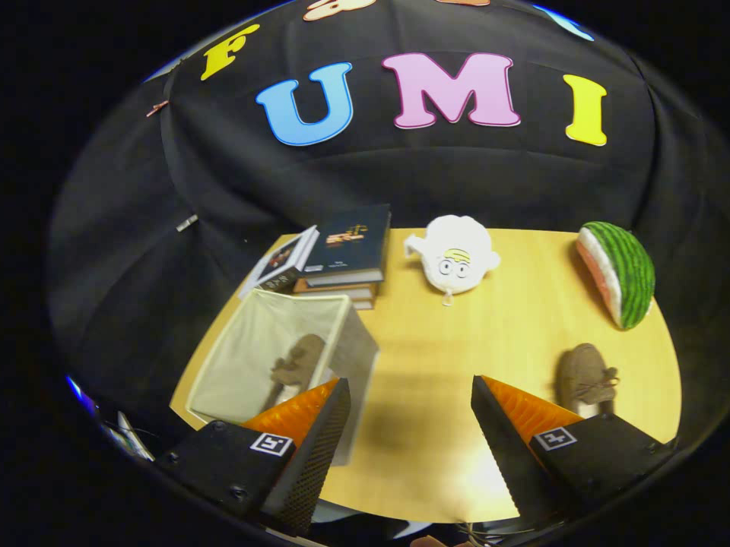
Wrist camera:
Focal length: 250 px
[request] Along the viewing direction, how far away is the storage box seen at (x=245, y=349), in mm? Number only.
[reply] 385
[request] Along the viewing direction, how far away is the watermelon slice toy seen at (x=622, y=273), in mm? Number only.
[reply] 275
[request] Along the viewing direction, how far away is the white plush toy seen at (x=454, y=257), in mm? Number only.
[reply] 453
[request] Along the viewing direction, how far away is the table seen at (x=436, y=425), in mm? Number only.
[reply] 290
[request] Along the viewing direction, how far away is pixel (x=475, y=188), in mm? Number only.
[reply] 695
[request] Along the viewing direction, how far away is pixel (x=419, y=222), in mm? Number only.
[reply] 835
